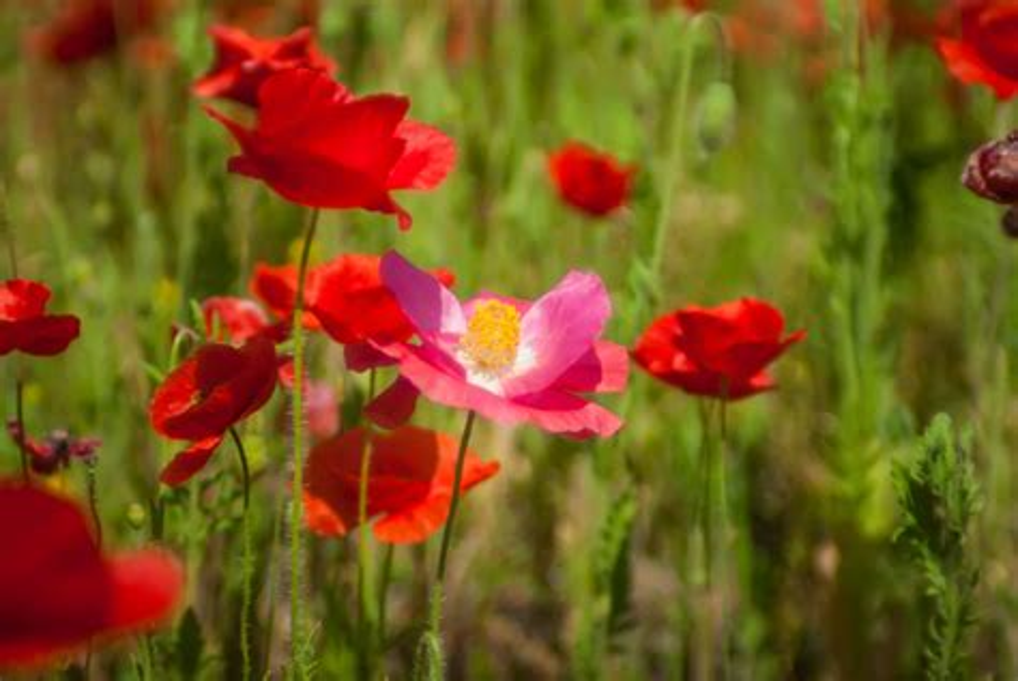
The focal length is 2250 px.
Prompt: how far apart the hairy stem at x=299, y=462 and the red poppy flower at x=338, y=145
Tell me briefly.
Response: 8.9 cm

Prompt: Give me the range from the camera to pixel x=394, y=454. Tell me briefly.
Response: Depth: 71.4 cm.

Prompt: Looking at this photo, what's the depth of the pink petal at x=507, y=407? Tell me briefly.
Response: About 60.7 cm from the camera.

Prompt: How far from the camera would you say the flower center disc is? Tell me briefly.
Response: About 65.1 cm from the camera.

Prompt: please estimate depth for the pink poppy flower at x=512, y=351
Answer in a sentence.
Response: The camera is 65.7 cm from the pink poppy flower at x=512, y=351.

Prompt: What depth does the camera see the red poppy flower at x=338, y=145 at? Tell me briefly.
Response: Roughly 58.6 cm from the viewpoint.

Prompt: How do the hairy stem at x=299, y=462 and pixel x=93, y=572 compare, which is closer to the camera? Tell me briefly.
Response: Should be pixel x=93, y=572.

